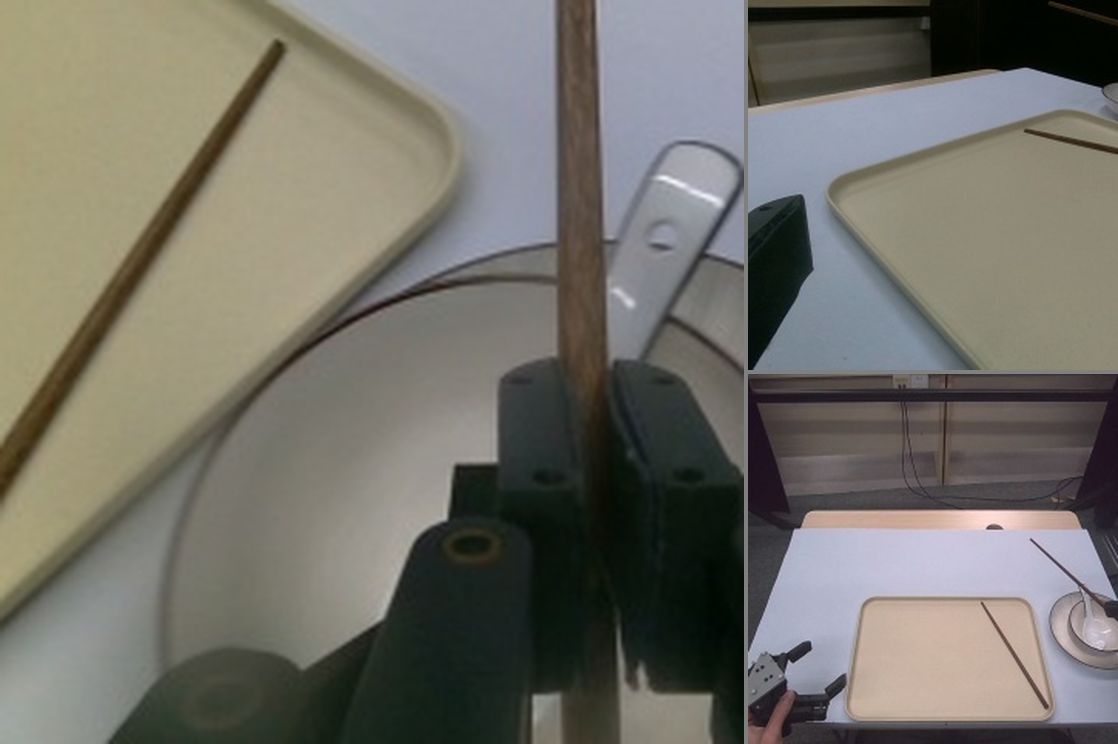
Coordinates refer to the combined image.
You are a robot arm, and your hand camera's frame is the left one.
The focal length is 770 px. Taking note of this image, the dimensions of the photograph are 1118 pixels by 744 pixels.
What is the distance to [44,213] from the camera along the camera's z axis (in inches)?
11.57

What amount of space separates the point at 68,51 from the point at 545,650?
33.0 centimetres

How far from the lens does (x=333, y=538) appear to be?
16.5 centimetres

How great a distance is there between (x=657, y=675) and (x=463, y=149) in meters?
0.220

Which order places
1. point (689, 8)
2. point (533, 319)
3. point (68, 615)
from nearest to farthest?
point (533, 319) → point (68, 615) → point (689, 8)

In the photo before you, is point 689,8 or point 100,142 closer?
point 689,8

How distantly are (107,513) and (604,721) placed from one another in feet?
0.570

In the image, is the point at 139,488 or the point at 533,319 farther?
the point at 139,488

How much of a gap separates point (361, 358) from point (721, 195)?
77mm

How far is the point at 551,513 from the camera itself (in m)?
0.072

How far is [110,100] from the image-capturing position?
0.313 metres

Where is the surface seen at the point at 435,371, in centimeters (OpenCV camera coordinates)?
(1.4, 0.0, 16.2)

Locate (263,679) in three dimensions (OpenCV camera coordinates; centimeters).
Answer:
(-0.8, 2.3, 6.0)

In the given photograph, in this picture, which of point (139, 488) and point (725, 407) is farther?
point (139, 488)

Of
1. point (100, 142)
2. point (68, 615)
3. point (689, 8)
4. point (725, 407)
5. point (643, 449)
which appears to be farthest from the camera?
point (100, 142)

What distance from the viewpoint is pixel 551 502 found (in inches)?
2.85

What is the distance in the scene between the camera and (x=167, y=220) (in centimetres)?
27.5

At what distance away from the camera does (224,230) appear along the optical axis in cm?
27.0

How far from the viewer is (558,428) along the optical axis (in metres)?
0.083

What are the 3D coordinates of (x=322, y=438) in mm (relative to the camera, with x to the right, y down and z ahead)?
(-9, 14, 160)

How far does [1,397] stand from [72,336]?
0.089 ft

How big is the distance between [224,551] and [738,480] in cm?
10.4

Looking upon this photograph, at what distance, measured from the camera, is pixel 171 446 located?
0.231m
